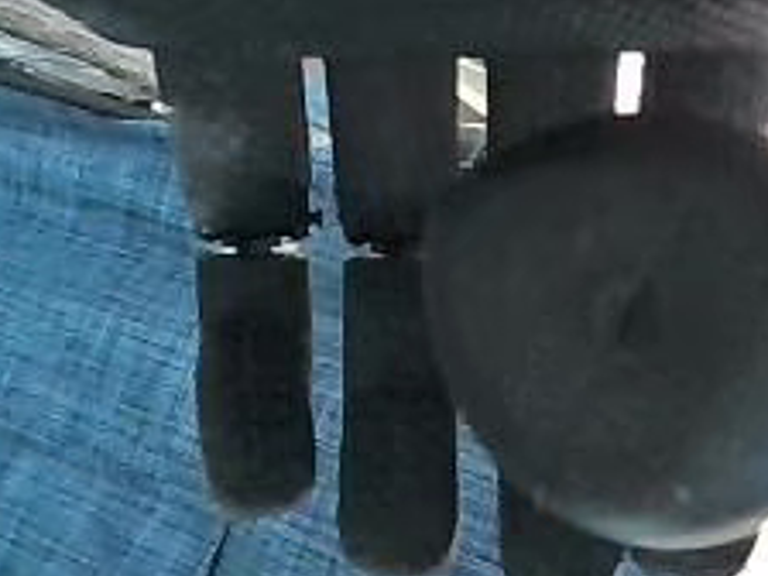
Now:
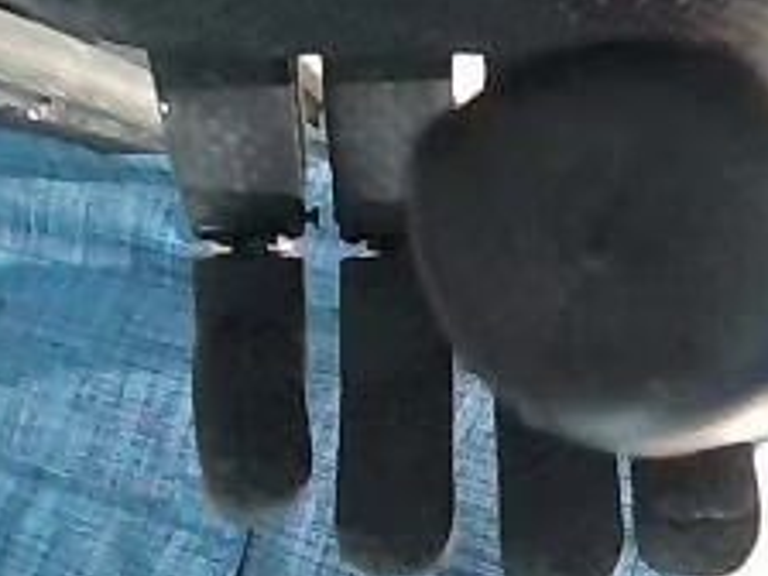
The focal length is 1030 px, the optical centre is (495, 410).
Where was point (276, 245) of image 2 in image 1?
on the gripper
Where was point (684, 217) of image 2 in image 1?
moved
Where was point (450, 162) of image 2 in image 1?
on the gripper
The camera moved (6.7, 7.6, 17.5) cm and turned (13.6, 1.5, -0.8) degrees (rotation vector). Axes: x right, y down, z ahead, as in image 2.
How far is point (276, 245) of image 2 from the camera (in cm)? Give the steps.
Match in image 1: it moves with the camera, so can't triangulate
Estimated depth ≈ 14.2 cm
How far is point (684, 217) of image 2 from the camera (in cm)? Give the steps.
Match in image 1: it moved, so can't triangulate
Estimated depth ≈ 7.8 cm
